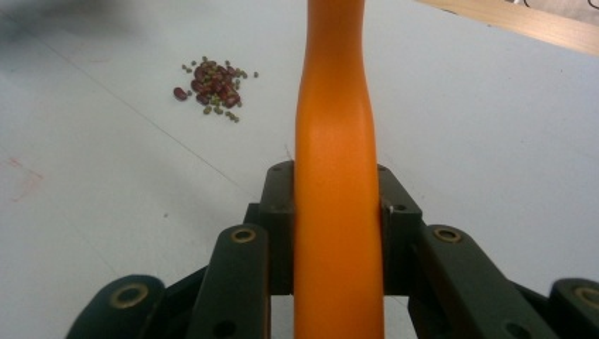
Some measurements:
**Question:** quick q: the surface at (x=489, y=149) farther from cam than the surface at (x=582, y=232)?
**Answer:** yes

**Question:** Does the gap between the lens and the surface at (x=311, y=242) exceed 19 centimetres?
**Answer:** no

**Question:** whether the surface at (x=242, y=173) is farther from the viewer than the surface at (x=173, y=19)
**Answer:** no

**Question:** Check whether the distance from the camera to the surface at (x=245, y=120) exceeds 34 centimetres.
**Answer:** no

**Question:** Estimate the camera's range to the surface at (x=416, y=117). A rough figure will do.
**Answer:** 25 centimetres

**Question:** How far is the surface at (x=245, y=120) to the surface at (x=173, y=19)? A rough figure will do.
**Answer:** 19 centimetres

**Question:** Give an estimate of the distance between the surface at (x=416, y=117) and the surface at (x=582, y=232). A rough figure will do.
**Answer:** 13 centimetres

